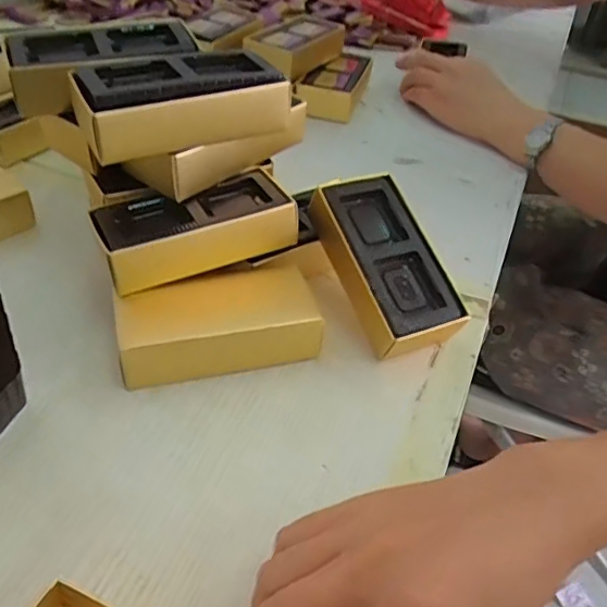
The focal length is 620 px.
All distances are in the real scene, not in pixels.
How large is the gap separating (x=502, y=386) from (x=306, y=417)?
48.7 centimetres

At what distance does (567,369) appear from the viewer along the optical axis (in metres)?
0.71

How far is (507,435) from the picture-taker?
0.77 m

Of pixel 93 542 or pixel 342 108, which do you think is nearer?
pixel 93 542

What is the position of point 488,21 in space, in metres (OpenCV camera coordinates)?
(0.277, -0.422, 0.932)

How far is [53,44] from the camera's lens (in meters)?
0.40

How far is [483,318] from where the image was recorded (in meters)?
0.41

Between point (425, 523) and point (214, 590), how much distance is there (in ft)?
0.34

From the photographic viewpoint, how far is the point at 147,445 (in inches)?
12.73

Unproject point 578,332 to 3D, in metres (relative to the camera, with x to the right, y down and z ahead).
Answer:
(0.325, 0.034, 0.737)

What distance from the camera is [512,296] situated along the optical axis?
747 millimetres

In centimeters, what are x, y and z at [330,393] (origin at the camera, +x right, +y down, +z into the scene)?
(1.5, 5.1, 35.3)

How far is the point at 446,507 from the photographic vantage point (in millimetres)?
229

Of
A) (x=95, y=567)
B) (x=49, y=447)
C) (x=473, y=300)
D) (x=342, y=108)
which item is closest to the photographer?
(x=95, y=567)

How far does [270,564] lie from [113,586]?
8.6cm

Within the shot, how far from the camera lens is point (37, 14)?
794 mm

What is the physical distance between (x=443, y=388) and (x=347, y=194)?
0.447 ft

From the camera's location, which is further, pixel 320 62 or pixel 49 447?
pixel 320 62

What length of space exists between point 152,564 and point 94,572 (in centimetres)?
2.5

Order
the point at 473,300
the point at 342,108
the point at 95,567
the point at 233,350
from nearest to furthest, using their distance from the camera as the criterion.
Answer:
the point at 95,567 → the point at 233,350 → the point at 473,300 → the point at 342,108

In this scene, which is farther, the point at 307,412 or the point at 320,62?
the point at 320,62

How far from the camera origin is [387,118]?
0.64 m

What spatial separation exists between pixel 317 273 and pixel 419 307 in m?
0.08
